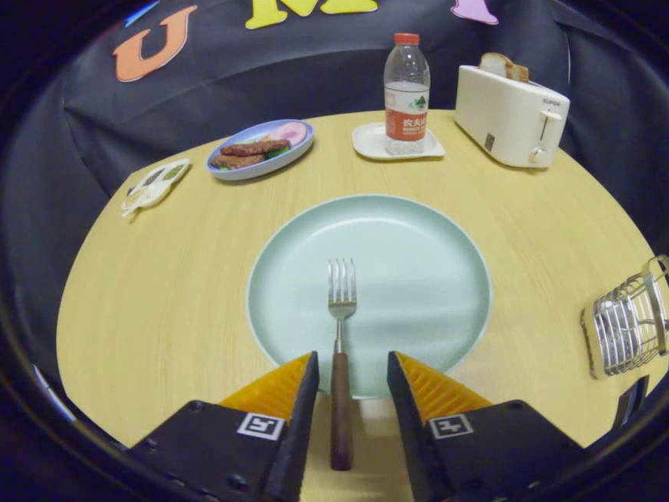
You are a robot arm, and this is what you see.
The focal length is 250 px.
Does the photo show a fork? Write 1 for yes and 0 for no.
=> 1
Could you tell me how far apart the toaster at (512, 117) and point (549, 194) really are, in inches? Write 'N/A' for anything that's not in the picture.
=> Approx. 5.8 in.
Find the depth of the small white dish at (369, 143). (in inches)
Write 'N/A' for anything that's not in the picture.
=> Approx. 15.3 in.
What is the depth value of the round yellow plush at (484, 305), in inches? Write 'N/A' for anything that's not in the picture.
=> N/A
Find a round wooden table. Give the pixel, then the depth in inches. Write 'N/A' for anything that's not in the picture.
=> (164, 306), 9.6 in
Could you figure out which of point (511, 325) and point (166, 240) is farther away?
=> Point (166, 240).
